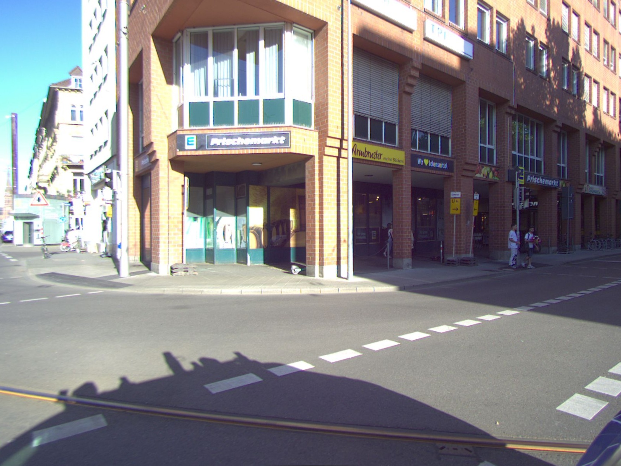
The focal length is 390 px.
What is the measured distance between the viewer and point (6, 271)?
1454cm

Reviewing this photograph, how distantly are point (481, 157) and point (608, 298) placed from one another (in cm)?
1082

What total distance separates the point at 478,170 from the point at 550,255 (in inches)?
241

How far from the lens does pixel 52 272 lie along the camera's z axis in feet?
44.3

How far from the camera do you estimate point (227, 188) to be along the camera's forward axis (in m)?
17.4

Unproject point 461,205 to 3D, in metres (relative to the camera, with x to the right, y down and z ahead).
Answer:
(6.20, -1.08, 15.70)

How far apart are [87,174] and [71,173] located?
68.9 feet

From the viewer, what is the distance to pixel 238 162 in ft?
42.9

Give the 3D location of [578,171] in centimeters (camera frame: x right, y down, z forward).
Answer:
(1692, -377, 2407)

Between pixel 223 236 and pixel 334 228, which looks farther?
pixel 223 236

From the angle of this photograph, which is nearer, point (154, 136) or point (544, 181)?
point (154, 136)

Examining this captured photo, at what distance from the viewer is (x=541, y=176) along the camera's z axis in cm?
2040

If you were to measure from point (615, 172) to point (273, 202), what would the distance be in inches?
1099

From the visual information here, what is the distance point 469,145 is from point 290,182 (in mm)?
7740

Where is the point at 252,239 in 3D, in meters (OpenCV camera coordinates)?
(-2.22, 0.25, 14.87)

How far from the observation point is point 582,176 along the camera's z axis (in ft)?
78.5

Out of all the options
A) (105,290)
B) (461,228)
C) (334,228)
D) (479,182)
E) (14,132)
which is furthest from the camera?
(14,132)

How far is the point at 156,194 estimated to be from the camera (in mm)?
12564

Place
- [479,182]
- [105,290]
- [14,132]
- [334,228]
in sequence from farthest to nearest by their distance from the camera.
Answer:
[14,132] > [479,182] > [334,228] > [105,290]

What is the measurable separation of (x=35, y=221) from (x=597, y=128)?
4462 centimetres

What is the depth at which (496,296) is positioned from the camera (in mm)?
8910

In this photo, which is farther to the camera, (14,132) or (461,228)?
(14,132)

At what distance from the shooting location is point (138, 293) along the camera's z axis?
9571mm
